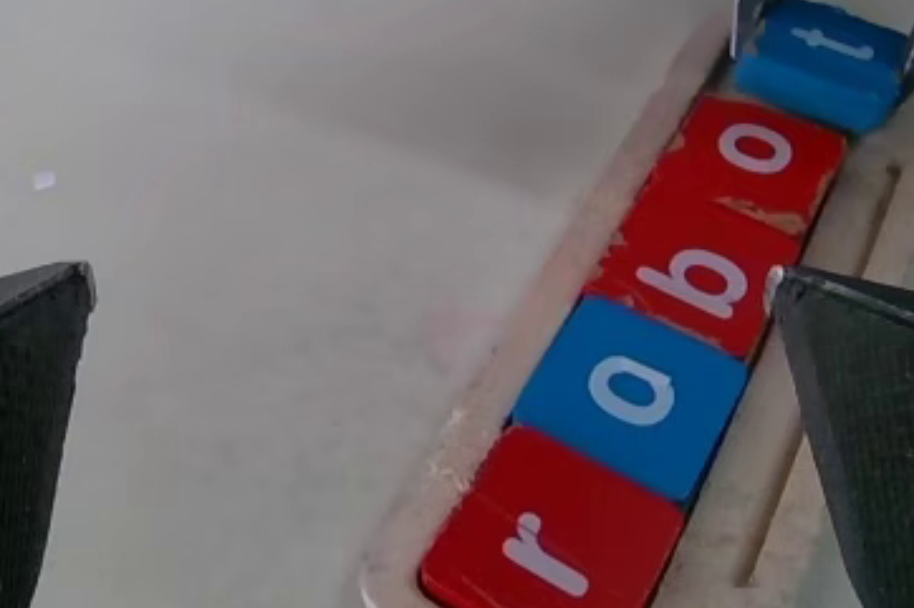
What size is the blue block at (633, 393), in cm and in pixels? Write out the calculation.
True size ≈ 3.2 cm
Endpoints: (549, 352), (721, 437)
Size in the image = √((721 − 549)² + (437 − 352)²) = 192 px
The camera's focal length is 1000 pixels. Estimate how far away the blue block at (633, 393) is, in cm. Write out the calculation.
Depth = focal length × true size / size in the image = 1000 × 3.2 / 192 = 16.7 cm
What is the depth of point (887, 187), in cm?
20.8
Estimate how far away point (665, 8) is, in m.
0.255
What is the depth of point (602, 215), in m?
0.205
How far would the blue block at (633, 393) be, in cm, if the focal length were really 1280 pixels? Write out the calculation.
Depth = focal length × true size / size in the image = 1280 × 3.2 / 192 = 21.3 cm
